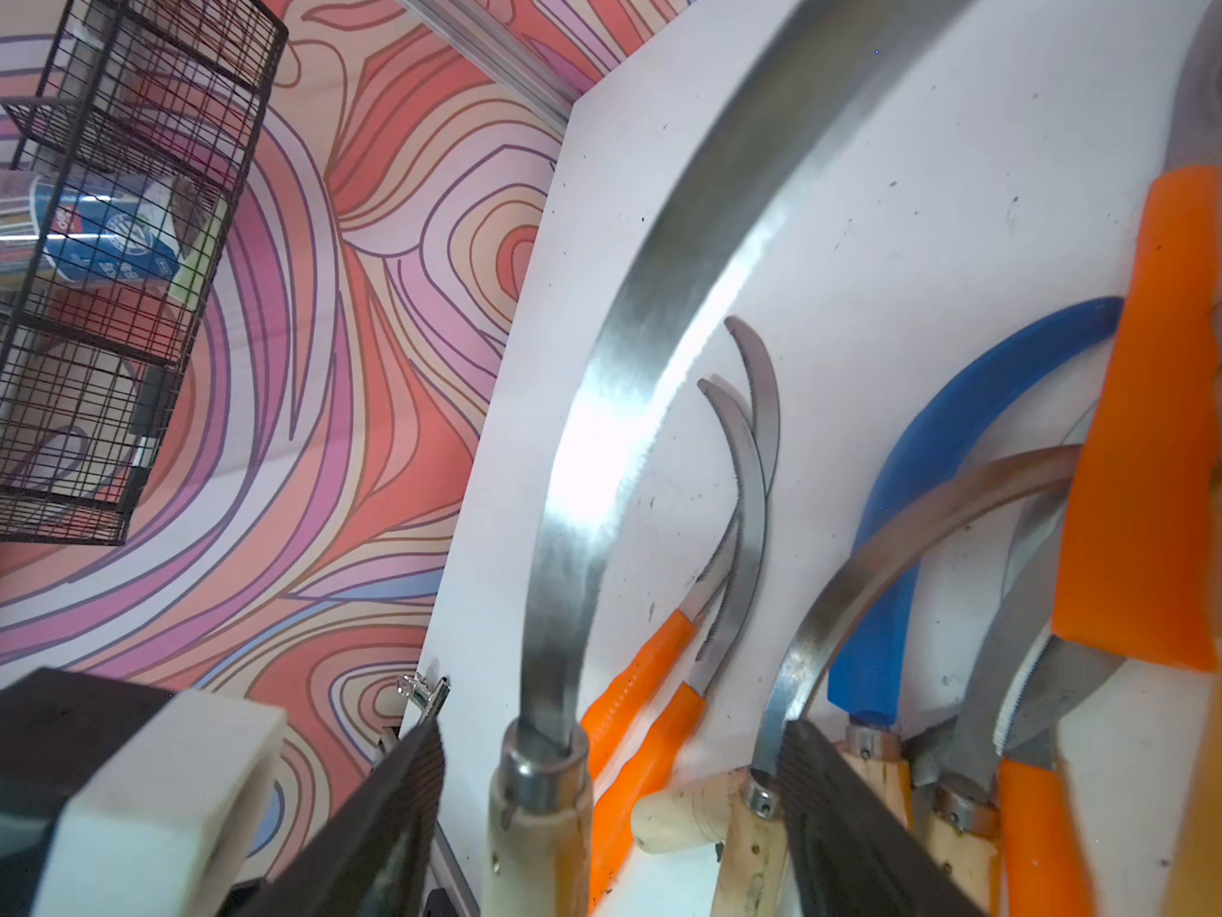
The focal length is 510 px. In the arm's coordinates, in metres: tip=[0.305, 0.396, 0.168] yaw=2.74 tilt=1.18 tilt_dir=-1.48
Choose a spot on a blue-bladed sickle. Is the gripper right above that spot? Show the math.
Blue-bladed sickle: pixel (937, 443)
Going straight down, the gripper lands at: (620, 751)
Offset right in the image ~ 0.031 m
Offset up in the image ~ 0.100 m
Image right, in the arm's axes = (cos(yaw), sin(yaw)) = (cos(2.74), sin(2.74)) = (-0.920, 0.391)
Image up, in the arm's axes = (-sin(yaw), cos(yaw)) = (-0.391, -0.920)
Move = offset right * image right + offset up * image up = 0.031 * (-0.920, 0.391) + 0.100 * (-0.391, -0.920) = (-0.068, -0.080) m
New position = tip + move = (0.305, 0.396) + (-0.068, -0.080) = (0.237, 0.316) m
Length of the move = sqrt((-0.068)**2 + (-0.080)**2) = 0.105 m
Lined up (within 0.02 m)? 0.105 >= 0.02, so no
